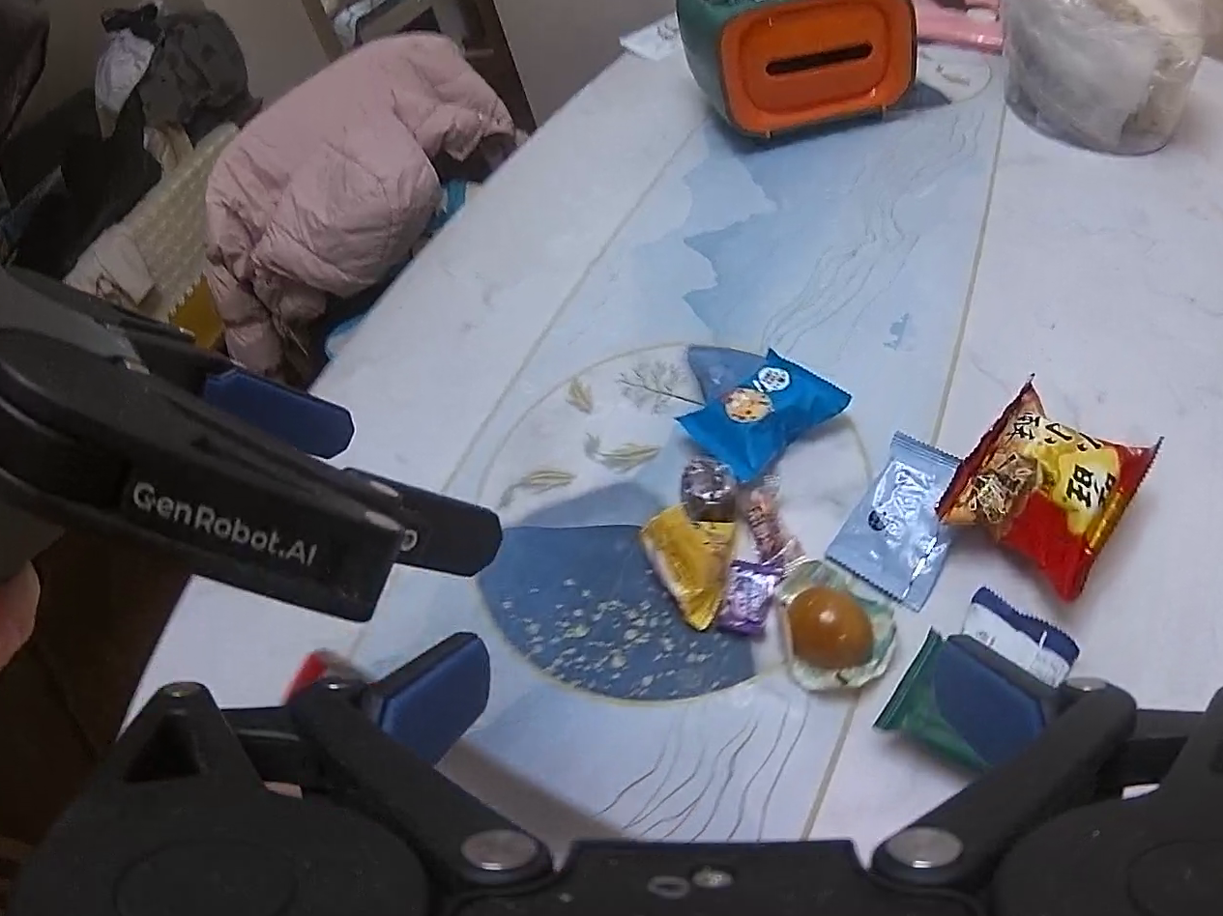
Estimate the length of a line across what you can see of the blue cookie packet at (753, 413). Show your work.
Real span ~ 8.1 cm
Edge pixels: (706, 451), (809, 371)
Apparent span = sqrt((809 - 706)**2 + (451 - 371)**2) = 130 px
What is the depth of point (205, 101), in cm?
137.5
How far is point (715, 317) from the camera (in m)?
0.508
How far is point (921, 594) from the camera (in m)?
0.371
